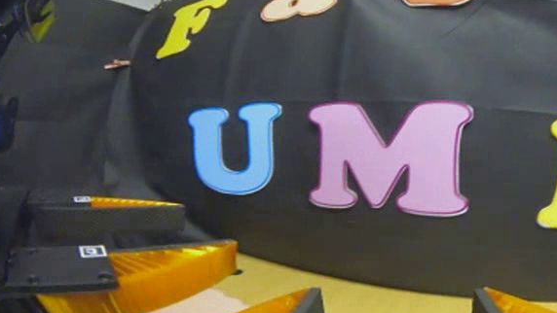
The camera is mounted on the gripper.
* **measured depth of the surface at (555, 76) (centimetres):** 37.7
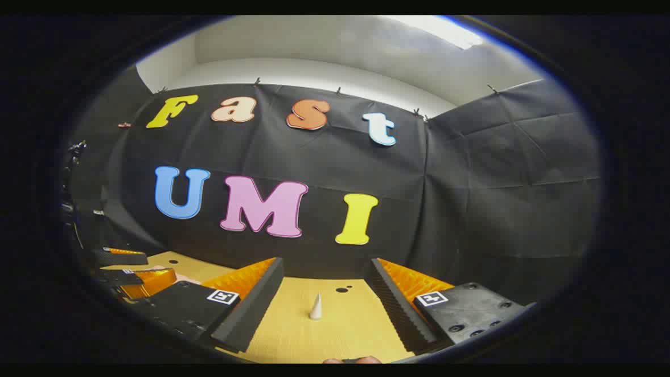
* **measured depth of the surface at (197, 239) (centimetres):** 64.2
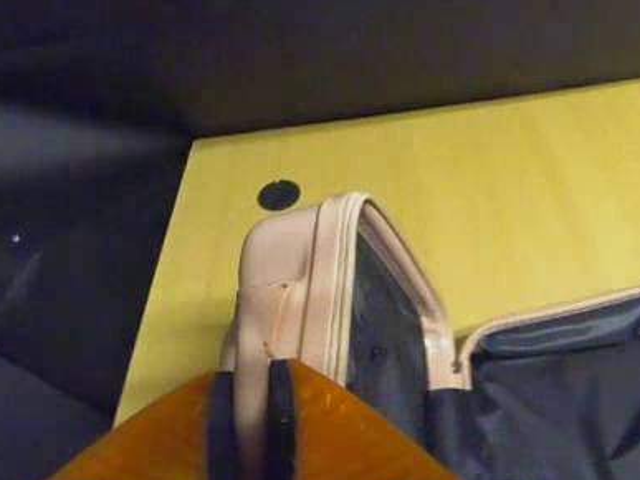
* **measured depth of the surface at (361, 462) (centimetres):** 9.8
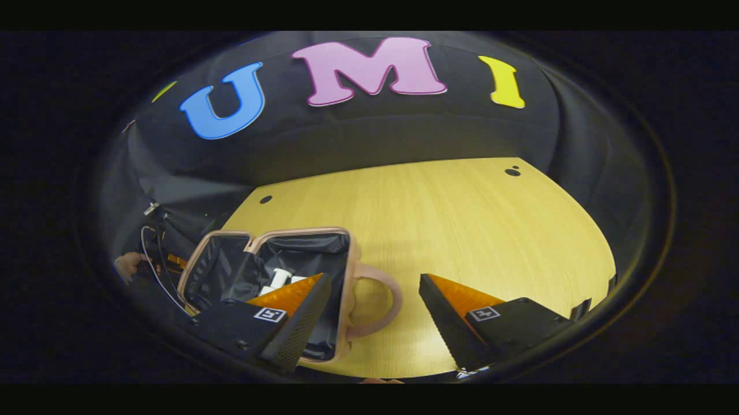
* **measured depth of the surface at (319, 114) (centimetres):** 40.8
